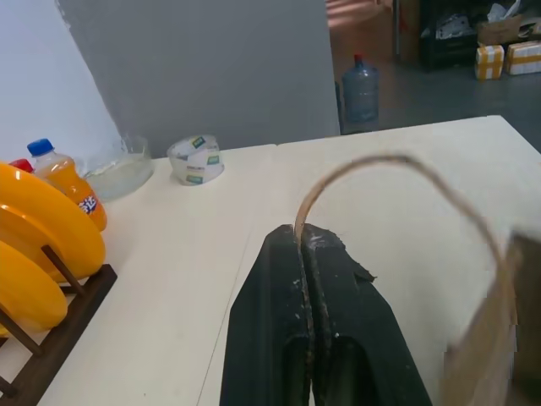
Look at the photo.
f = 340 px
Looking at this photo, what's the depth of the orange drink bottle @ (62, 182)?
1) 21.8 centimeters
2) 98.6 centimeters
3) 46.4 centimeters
3) 46.4 centimeters
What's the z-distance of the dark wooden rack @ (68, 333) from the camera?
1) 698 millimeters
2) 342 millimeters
2) 342 millimeters
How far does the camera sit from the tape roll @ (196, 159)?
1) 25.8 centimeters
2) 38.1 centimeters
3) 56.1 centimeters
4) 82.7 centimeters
3) 56.1 centimeters
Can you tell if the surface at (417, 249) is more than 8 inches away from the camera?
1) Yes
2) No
1) Yes
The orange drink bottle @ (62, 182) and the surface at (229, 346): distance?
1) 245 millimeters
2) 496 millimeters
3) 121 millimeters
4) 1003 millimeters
2) 496 millimeters
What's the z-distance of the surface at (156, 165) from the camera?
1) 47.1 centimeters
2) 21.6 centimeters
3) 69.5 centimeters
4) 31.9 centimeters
3) 69.5 centimeters
